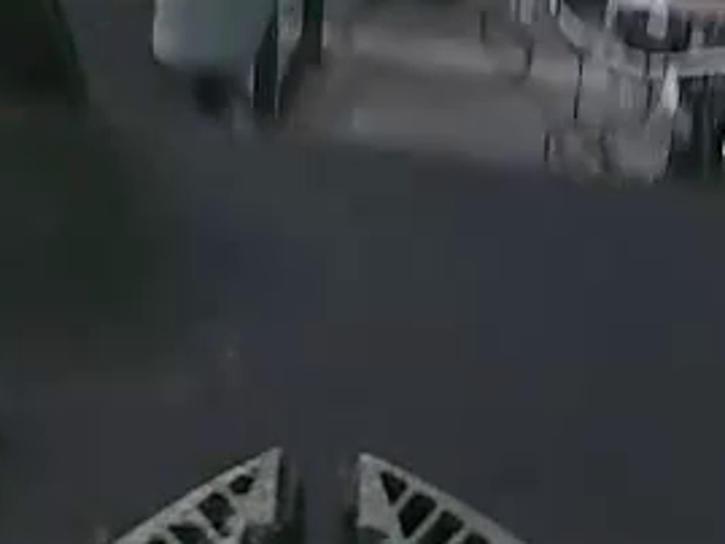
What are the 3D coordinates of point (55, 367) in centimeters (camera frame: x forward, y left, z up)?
(41.5, 10.4, -3.2)

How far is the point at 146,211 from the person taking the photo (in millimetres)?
458

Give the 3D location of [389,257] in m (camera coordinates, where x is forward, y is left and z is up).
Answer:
(0.449, -0.010, 0.005)

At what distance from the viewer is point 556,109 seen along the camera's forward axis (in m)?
1.412

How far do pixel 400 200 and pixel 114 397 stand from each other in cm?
13.3

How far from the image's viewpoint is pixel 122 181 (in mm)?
467

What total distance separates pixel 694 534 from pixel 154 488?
171mm

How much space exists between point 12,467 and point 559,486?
175 mm

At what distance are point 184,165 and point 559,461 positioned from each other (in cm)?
18.5

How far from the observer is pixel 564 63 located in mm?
1469

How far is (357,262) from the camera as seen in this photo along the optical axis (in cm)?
44.6

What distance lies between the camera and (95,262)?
1.449ft

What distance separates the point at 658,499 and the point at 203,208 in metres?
0.196

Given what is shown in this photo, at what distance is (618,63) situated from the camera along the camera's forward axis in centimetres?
145.6

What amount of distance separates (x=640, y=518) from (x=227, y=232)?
0.589 ft

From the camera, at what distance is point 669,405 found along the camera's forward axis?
414 millimetres

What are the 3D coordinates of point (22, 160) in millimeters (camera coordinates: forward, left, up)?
(473, 130, 43)

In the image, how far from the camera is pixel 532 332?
1.411 ft
